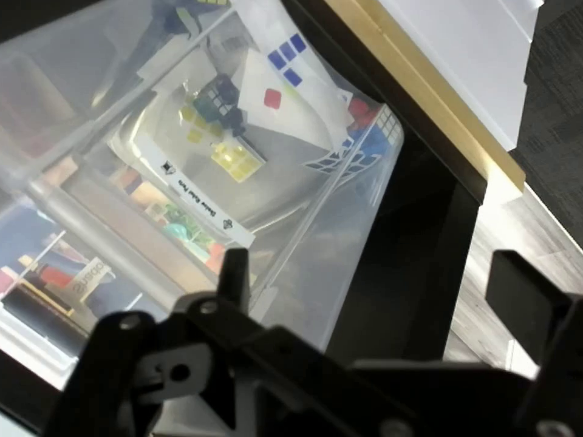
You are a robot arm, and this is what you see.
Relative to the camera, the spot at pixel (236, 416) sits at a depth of 10.1cm.
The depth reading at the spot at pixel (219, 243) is 27.0cm.
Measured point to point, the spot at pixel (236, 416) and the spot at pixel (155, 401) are 2.4cm apart.
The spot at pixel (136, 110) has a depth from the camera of 25.6cm.
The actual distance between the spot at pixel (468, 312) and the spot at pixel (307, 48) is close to 184.8cm.
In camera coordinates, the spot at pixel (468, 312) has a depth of 198.1cm.
